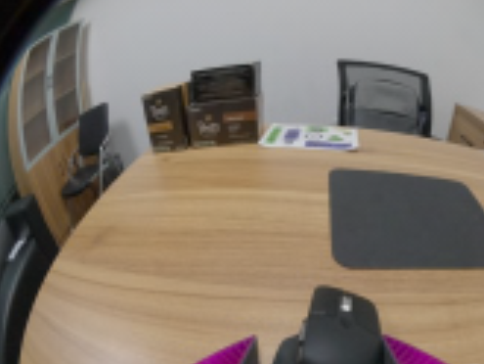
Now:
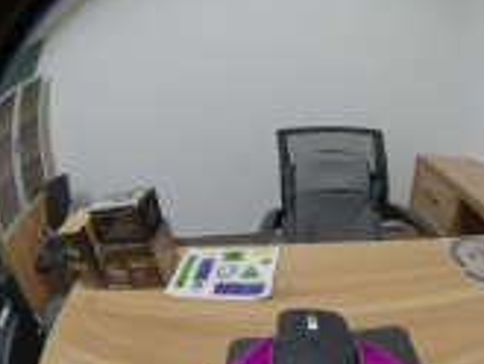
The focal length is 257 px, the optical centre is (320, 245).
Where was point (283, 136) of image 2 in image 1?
[342, 65]
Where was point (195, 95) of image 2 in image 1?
[249, 32]
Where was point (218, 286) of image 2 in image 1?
[309, 142]
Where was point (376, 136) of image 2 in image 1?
[424, 79]
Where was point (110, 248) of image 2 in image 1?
[206, 103]
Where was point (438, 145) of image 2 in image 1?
[473, 102]
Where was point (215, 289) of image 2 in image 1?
[306, 144]
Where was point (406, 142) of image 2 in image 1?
[444, 94]
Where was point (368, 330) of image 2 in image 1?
[436, 178]
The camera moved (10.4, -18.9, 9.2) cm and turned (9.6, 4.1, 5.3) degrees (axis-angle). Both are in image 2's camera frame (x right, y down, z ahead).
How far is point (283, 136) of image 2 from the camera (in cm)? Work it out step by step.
Match in image 1: (342, 65)
Lens distortion: too large to triangulate
Depth by eye ~ 90.1 cm
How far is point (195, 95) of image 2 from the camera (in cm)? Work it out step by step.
Match in image 1: (249, 32)
Lens distortion: too large to triangulate
Depth by eye ~ 122.6 cm
